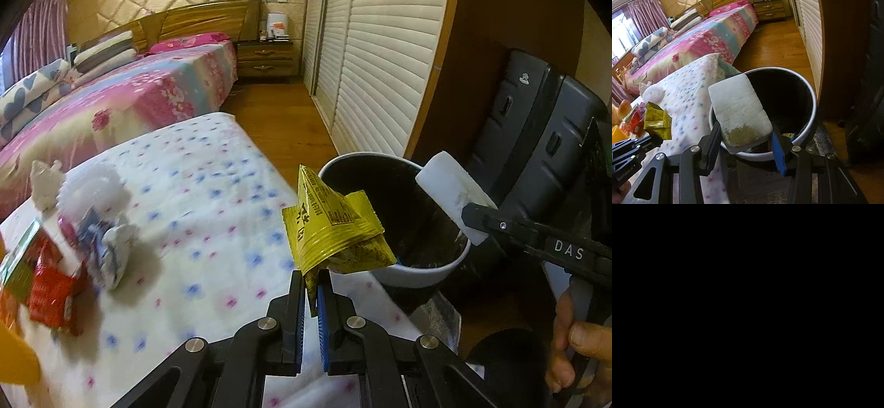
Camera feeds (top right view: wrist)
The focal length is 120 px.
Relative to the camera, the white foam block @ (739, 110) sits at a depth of 11.7 cm.
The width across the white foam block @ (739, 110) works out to 4.4 cm.
